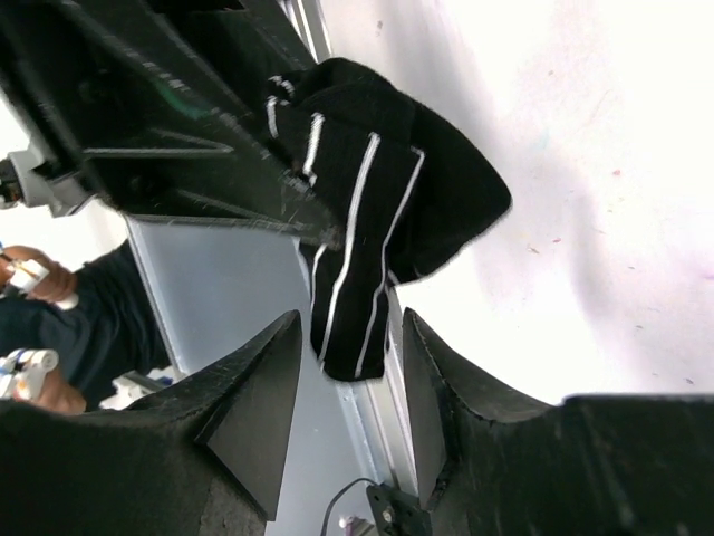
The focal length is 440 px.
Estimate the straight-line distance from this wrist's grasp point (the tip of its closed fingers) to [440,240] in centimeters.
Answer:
4.5

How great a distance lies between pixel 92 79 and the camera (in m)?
0.119

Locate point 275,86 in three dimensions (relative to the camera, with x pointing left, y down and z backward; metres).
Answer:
(0.023, -0.045, -0.110)

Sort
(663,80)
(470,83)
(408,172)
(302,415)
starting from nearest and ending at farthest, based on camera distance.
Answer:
(408,172), (663,80), (470,83), (302,415)

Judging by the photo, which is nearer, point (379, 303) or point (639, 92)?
point (379, 303)

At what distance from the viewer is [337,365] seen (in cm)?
14.5

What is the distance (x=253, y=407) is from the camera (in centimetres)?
9.0

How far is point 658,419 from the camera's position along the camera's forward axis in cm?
3.3

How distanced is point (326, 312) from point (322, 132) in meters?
0.054

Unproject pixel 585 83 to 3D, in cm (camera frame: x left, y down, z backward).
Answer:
(-9.8, -8.2, -19.4)

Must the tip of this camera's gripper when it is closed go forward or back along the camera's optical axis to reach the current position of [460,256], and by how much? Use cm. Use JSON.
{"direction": "forward", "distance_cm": 12.0}

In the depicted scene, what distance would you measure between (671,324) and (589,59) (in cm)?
12.4

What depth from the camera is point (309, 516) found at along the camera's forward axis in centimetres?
54.0

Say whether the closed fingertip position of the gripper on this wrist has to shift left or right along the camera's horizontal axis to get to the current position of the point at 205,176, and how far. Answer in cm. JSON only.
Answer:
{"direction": "left", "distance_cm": 4.3}

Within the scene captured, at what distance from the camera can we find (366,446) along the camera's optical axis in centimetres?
39.4

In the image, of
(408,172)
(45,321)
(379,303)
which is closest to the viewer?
(408,172)

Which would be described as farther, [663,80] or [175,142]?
[663,80]

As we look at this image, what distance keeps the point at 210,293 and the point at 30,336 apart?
780 mm

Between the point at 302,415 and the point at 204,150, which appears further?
the point at 302,415

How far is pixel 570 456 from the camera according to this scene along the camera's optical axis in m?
0.034

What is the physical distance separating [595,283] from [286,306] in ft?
0.950

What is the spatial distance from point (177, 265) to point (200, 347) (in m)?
0.128

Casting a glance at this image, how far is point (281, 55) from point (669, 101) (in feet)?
0.511

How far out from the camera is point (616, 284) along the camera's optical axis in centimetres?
20.9

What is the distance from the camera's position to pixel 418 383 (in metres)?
0.104

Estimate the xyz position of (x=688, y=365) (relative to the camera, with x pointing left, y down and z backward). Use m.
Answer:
(-0.147, 0.045, -0.197)

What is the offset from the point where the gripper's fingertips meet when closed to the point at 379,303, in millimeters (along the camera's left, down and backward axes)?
(-9, -8, 20)
